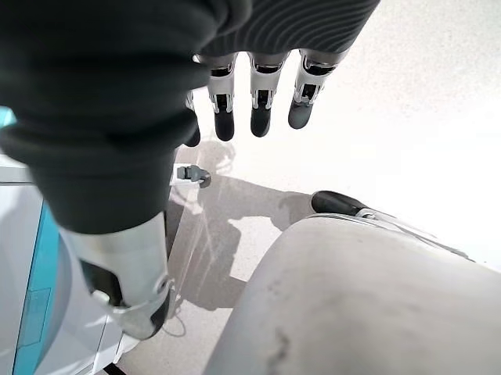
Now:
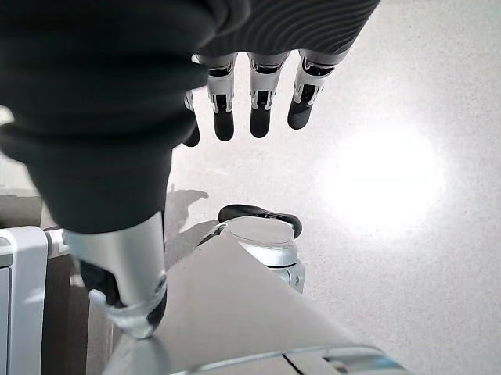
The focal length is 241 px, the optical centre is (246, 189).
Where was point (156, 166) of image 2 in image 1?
on the gripper
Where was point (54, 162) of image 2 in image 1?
on the gripper
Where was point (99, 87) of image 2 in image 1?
on the gripper
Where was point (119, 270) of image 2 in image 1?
on the gripper
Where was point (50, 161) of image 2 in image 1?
on the gripper
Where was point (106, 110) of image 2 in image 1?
on the gripper
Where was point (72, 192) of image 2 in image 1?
on the gripper
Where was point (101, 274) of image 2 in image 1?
on the gripper
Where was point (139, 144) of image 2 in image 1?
on the gripper
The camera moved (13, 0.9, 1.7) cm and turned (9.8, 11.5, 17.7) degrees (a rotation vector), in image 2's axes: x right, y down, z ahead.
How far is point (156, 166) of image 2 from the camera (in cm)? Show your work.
Same point in image 1: it moves with the camera, so can't triangulate
Estimated depth ≈ 5.7 cm
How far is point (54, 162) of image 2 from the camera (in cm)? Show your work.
Same point in image 1: it moves with the camera, so can't triangulate
Estimated depth ≈ 4.8 cm
